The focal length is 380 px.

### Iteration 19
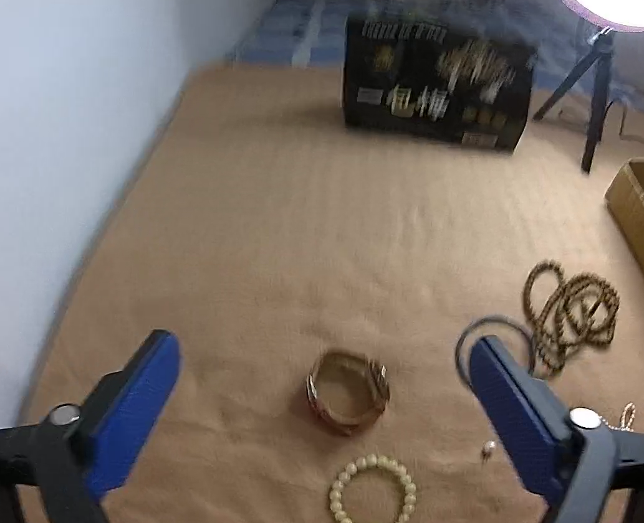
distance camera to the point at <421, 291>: 0.318 meters
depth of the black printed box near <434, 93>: 0.414 meters

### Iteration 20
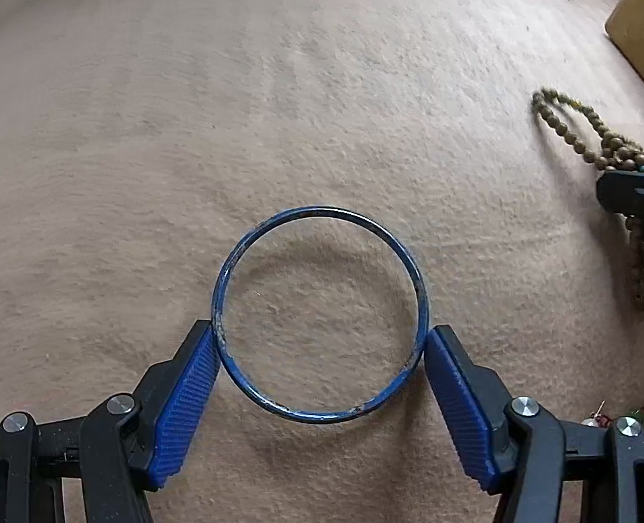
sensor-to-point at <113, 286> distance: 0.128 meters

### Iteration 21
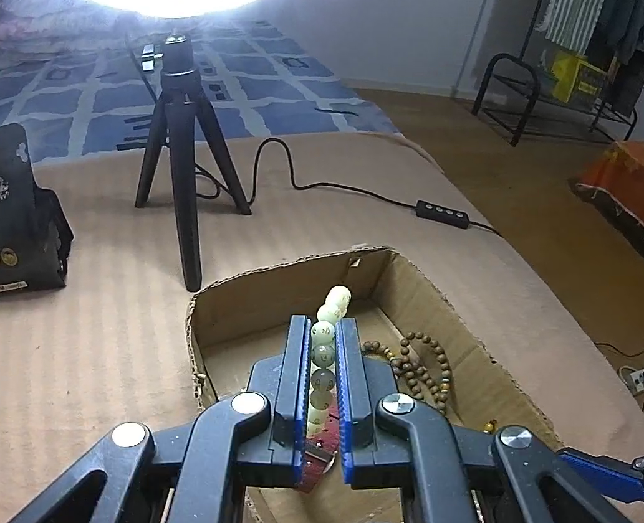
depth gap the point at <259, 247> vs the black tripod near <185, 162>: 0.088 meters
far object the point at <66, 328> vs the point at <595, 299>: The point at <595, 299>

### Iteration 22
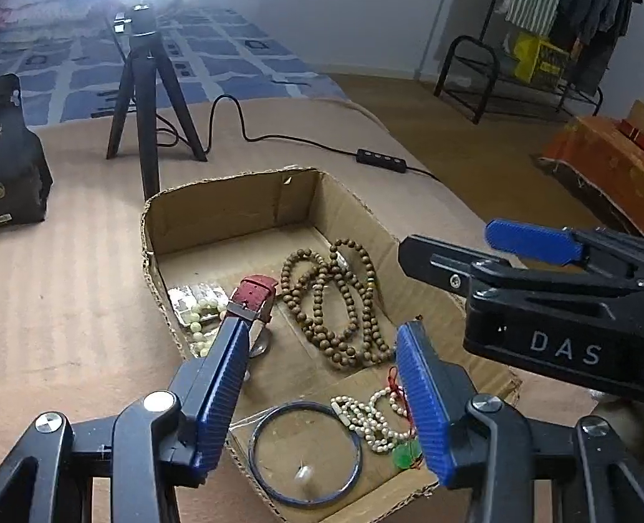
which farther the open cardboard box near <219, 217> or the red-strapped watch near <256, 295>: The open cardboard box
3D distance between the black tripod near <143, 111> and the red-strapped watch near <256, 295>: 0.216 meters
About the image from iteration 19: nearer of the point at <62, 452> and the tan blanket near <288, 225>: The point at <62, 452>
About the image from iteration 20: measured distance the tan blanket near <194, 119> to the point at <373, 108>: 0.080 meters
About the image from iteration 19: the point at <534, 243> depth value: 0.348 meters
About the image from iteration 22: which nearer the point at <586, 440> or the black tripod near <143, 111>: The point at <586, 440>
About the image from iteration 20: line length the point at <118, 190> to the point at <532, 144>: 0.189 meters
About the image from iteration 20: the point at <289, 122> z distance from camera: 0.156 meters
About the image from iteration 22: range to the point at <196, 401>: 0.080 meters
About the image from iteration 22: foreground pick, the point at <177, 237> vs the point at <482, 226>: The point at <177, 237>
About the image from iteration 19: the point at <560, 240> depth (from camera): 0.348 meters
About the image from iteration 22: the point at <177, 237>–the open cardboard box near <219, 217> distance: 0.039 meters
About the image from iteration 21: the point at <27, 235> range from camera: 0.231 meters
